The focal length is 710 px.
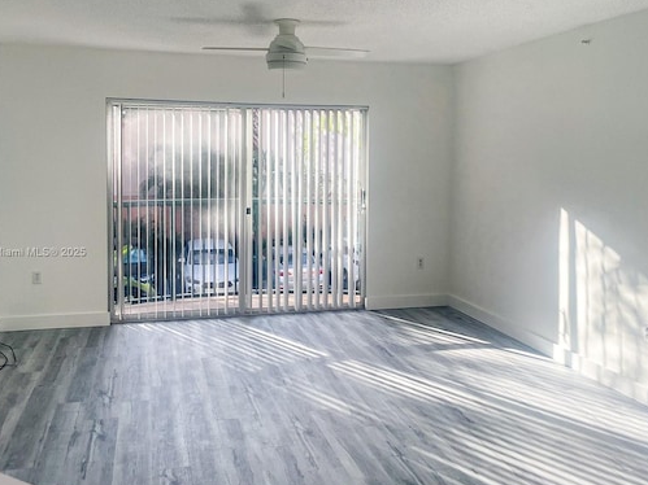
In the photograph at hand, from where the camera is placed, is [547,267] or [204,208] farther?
[204,208]

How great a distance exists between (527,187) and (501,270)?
820 millimetres

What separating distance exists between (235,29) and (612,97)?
2592 mm

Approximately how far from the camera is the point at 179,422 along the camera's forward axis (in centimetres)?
401

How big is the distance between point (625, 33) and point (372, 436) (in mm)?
2942

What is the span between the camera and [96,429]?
3882 millimetres

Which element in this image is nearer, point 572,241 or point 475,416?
point 475,416

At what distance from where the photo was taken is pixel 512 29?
4991 mm

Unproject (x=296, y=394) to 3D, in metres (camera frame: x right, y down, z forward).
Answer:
(-0.17, 0.96, 4.47)

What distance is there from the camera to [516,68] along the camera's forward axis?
578cm

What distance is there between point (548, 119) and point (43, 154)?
163 inches

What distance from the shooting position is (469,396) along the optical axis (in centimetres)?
444

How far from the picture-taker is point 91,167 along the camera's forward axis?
6.20m

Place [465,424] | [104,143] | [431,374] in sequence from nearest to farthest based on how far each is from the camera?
[465,424] < [431,374] < [104,143]

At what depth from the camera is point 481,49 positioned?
5.95m

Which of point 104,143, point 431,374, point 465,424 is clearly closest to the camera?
point 465,424

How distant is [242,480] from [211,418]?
0.87m

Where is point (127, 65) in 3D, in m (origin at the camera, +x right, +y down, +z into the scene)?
(-1.69, -1.53, 6.18)

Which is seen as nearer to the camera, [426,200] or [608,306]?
[608,306]

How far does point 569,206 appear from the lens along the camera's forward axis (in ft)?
16.8

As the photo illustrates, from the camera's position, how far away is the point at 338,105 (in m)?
6.73

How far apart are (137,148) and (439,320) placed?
3.15m

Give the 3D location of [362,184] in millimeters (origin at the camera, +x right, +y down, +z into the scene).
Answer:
(382, -565, 6945)
